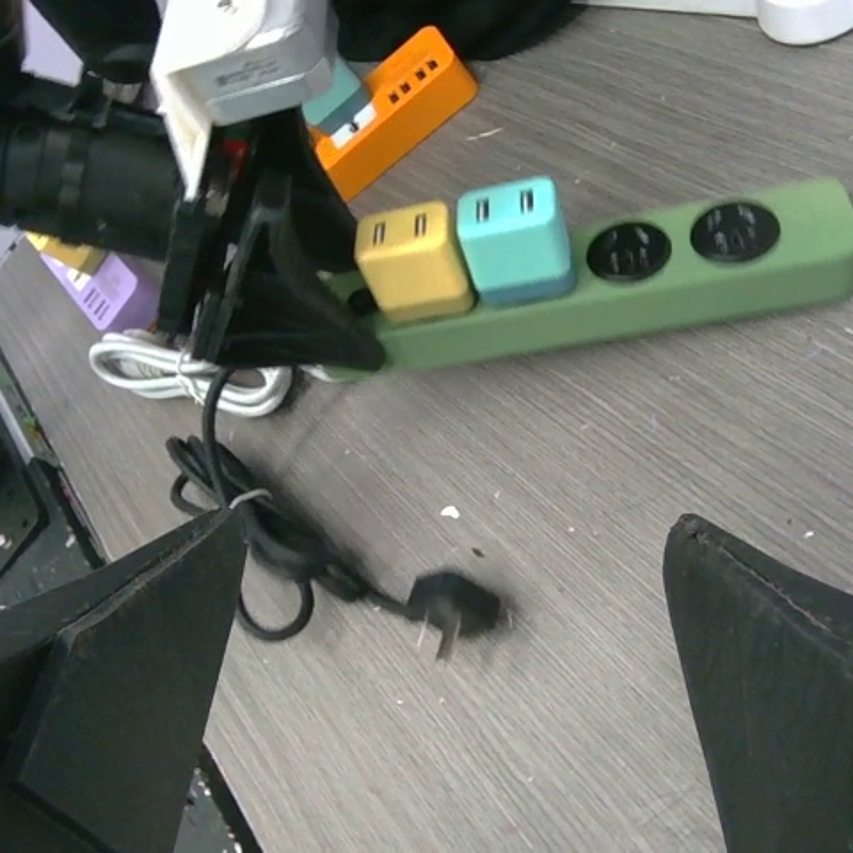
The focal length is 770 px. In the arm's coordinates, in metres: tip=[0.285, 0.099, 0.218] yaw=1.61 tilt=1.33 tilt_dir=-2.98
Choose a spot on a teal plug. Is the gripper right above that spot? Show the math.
Teal plug: at (512, 226)
Going straight down, the gripper lands at: (681, 664)
Offset right in the image ≈ -0.021 m
Offset up in the image ≈ 0.150 m
Image right, in the arm's axes = (cos(yaw), sin(yaw)) = (cos(1.61), sin(1.61)) = (-0.039, 0.999)
Image up, in the arm's axes = (-sin(yaw), cos(yaw)) = (-0.999, -0.039)
Move = offset right × image right + offset up × image up = -0.021 × (-0.039, 0.999) + 0.150 × (-0.999, -0.039) = (-0.149, -0.027) m
Target = tip + move = (0.285, 0.099) + (-0.149, -0.027) = (0.136, 0.072) m
Length of the move = √((-0.149)² + (-0.027)²) = 0.151 m
Lined up (within 0.02 m)? 0.151 ≥ 0.02, so no
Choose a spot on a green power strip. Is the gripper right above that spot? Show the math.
Green power strip: at (779, 235)
Going straight down, the gripper lands at: (681, 664)
Offset right in the image ≈ 0.069 m
Offset up in the image ≈ 0.156 m
Image right, in the arm's axes = (cos(yaw), sin(yaw)) = (cos(1.61), sin(1.61)) = (-0.039, 0.999)
Image up, in the arm's axes = (-sin(yaw), cos(yaw)) = (-0.999, -0.039)
Move = offset right × image right + offset up × image up = 0.069 × (-0.039, 0.999) + 0.156 × (-0.999, -0.039) = (-0.159, 0.063) m
Target = tip + move = (0.285, 0.099) + (-0.159, 0.063) = (0.126, 0.162) m
Length of the move = √((-0.159)² + 0.063²) = 0.171 m
Lined up (within 0.02 m)? 0.171 ≥ 0.02, so no
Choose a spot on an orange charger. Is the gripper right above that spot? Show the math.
Orange charger: at (423, 87)
Going straight down, the gripper lands at: (681, 664)
Offset right in the image ≈ -0.108 m
Offset up in the image ≈ 0.348 m
Image right, in the arm's axes = (cos(yaw), sin(yaw)) = (cos(1.61), sin(1.61)) = (-0.039, 0.999)
Image up, in the arm's axes = (-sin(yaw), cos(yaw)) = (-0.999, -0.039)
Move = offset right × image right + offset up × image up = -0.108 × (-0.039, 0.999) + 0.348 × (-0.999, -0.039) = (-0.343, -0.121) m
Target = tip + move = (0.285, 0.099) + (-0.343, -0.121) = (-0.058, -0.022) m
Length of the move = √((-0.343)² + (-0.121)²) = 0.364 m
Lined up (within 0.02 m)? 0.364 ≥ 0.02, so no
